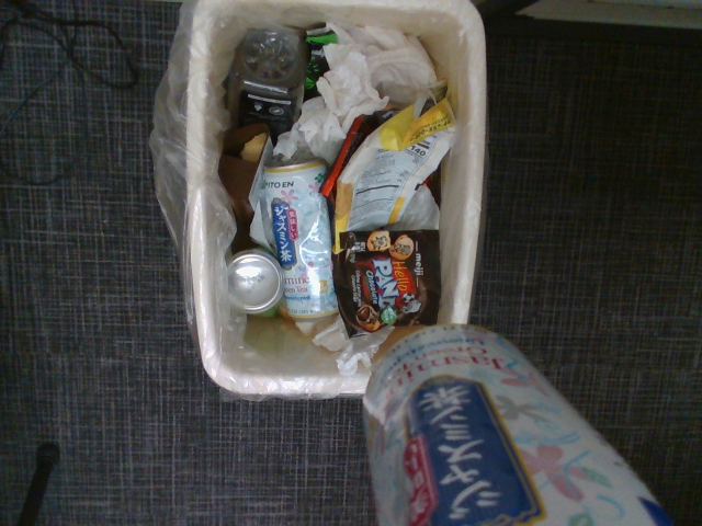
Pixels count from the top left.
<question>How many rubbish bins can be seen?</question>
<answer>There is one rubbish bin.</answer>
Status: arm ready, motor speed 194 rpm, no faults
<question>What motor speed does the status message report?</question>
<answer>The reported motor speed is 194 rpm.</answer>
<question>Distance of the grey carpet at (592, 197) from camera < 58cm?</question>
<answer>no</answer>
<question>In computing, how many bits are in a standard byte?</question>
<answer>Eight bits</answer>
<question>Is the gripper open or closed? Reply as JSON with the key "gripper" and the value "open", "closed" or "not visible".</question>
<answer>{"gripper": "not visible"}</answer>
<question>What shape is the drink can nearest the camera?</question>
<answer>A cylinder</answer>
